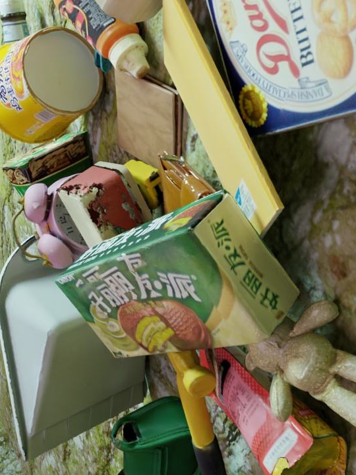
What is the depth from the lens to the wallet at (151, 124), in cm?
66.6
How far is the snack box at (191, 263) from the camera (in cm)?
57.4
